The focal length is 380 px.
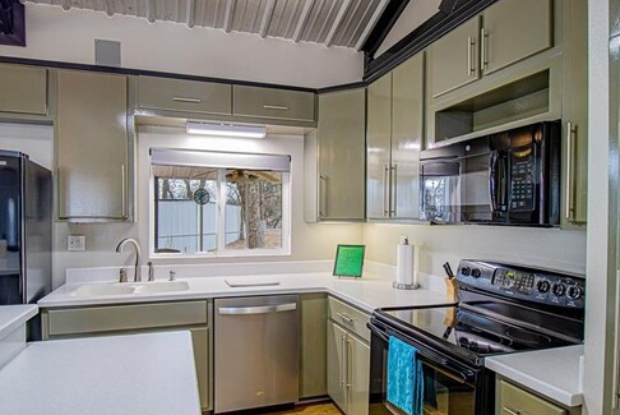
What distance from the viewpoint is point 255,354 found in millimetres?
2504

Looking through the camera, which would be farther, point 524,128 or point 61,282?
point 61,282

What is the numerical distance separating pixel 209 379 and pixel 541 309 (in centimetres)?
194

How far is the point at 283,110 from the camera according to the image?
293cm

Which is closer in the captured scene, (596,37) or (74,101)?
(596,37)

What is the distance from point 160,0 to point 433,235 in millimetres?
2585

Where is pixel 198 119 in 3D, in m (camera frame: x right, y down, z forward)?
(-0.82, -0.63, 2.71)

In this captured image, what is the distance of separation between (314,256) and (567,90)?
2.21 metres

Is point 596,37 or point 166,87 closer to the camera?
point 596,37

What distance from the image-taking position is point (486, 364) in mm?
1375

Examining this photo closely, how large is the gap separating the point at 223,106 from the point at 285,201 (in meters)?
1.00

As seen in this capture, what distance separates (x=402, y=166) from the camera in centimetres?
252

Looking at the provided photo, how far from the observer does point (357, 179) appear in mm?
2944

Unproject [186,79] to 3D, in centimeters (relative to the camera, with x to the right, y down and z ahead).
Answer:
(-89, -90, 267)

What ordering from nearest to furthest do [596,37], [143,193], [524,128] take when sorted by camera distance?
[596,37]
[524,128]
[143,193]

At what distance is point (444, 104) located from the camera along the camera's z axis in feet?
7.18

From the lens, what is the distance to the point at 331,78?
3446mm

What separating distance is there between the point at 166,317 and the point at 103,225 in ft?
3.11

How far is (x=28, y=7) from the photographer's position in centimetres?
260

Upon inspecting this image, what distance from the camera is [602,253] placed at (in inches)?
44.8

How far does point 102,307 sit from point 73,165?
37.8 inches

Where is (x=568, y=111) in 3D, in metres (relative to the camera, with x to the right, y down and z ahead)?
(0.96, -0.35, 1.54)

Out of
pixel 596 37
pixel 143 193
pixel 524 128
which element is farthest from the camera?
pixel 143 193
